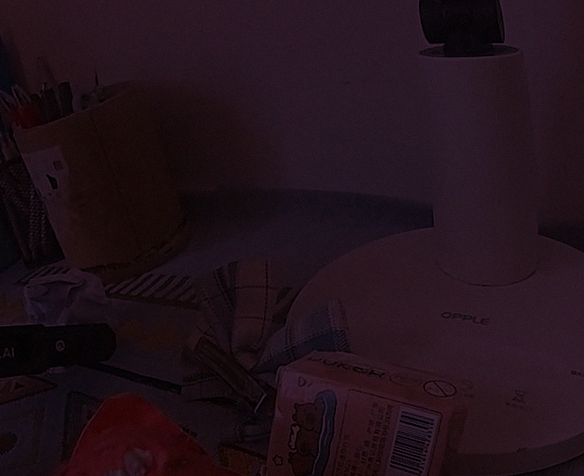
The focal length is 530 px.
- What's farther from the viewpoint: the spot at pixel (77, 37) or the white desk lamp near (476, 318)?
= spot at pixel (77, 37)
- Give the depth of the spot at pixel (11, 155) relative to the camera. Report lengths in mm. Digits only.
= 402
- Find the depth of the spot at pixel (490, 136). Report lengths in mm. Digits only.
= 201
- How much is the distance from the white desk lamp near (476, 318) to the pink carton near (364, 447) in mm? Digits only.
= 85
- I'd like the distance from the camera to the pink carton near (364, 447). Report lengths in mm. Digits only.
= 144
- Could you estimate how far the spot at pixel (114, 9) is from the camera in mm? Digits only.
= 367
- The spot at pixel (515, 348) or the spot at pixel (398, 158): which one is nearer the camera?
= spot at pixel (515, 348)
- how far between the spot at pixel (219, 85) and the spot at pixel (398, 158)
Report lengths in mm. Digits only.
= 136
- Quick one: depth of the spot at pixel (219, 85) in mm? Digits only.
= 372
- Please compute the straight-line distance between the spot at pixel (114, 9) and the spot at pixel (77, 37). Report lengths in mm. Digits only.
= 52
